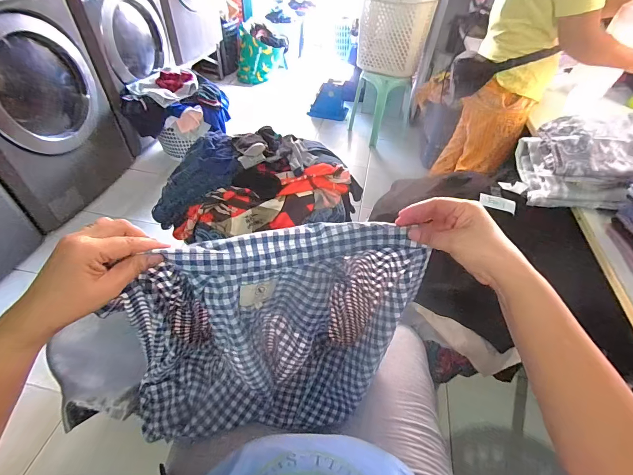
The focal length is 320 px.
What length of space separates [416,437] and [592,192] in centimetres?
66.2

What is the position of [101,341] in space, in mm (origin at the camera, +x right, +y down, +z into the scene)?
(-528, 255, 786)

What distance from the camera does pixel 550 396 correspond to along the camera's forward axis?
0.313m

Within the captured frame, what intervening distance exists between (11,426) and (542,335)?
118.0 centimetres

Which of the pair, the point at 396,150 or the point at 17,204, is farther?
the point at 396,150

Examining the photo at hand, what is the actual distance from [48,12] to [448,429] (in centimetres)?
224.2

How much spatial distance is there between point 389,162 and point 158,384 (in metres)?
1.972

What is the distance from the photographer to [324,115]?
2.472 m

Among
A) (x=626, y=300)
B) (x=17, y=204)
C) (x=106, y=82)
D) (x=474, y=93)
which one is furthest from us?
(x=106, y=82)

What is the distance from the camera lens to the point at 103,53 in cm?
164.3

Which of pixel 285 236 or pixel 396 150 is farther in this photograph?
pixel 396 150

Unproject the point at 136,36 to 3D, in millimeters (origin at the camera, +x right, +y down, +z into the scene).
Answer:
(-1090, -1218, 1941)

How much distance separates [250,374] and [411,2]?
1.945 m

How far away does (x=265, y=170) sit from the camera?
106.7cm

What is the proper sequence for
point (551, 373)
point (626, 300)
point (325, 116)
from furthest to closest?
1. point (325, 116)
2. point (626, 300)
3. point (551, 373)

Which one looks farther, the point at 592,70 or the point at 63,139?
the point at 63,139

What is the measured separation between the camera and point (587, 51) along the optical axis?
35.94 inches

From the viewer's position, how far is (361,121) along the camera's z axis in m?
2.594

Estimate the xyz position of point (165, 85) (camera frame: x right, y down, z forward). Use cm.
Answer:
(-80.8, -81.7, 172.2)

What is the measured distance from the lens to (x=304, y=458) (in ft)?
1.190

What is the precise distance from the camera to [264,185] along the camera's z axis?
3.528 feet

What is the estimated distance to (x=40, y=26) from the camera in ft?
4.902

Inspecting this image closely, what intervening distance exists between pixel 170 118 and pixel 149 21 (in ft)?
2.449
